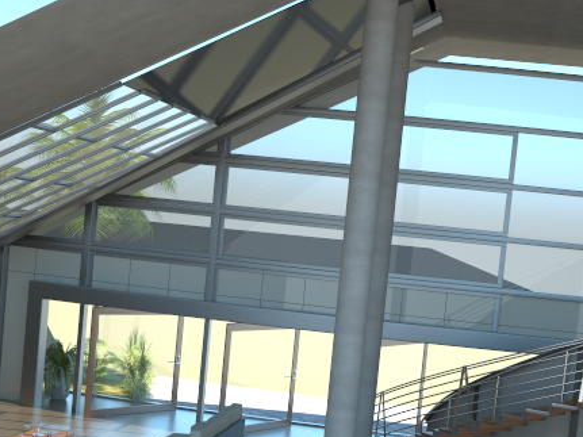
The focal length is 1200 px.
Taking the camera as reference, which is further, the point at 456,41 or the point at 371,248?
the point at 456,41

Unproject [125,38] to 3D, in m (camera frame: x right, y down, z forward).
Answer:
(-1.76, -1.90, 13.12)

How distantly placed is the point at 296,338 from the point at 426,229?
3.57 meters

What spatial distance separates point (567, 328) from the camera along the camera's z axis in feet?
66.2

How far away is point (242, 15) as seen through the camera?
1407 centimetres

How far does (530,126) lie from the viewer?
798 inches

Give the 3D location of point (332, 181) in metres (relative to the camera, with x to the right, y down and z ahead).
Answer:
(0.70, -0.62, 20.68)

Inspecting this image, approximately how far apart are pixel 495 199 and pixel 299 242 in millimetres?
3438

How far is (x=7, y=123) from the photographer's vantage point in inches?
575

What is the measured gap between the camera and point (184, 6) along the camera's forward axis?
12829mm

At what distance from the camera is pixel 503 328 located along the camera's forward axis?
797 inches

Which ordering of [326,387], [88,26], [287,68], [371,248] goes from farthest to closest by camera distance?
[326,387]
[287,68]
[371,248]
[88,26]

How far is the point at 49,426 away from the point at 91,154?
415 cm

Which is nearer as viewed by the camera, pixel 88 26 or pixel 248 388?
pixel 88 26

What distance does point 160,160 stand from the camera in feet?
66.3

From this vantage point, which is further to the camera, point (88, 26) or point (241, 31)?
point (241, 31)

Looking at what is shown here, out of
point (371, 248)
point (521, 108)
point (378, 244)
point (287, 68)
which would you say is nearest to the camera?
point (371, 248)

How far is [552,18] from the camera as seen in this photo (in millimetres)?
17638

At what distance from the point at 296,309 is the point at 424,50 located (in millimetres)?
4938

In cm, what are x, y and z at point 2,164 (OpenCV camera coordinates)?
(-383, -70, 1634)

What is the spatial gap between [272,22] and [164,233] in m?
7.46

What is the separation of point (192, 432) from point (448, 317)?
6.08m

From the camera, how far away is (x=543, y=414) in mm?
14396
